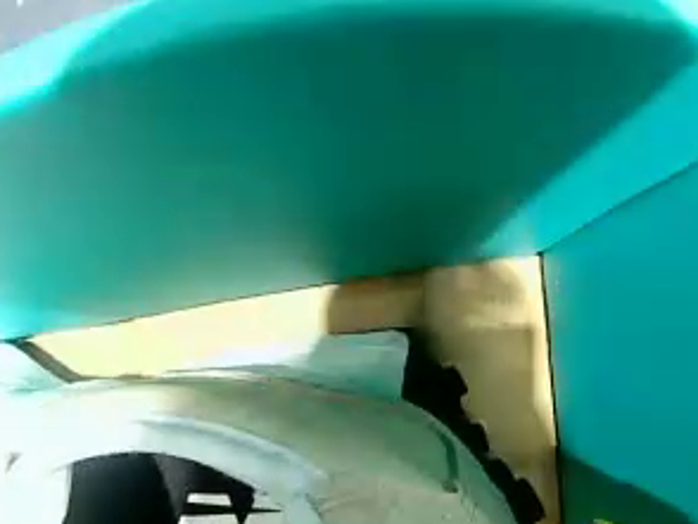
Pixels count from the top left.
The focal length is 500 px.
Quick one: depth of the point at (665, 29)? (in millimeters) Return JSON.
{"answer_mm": 37}
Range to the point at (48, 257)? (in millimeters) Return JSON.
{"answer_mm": 87}
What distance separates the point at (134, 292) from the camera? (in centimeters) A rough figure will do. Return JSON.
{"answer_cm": 13}
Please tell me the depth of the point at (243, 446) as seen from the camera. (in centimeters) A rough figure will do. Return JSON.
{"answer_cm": 8}
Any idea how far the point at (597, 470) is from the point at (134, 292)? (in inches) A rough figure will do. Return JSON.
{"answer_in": 5}
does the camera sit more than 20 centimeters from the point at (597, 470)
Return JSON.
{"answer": false}
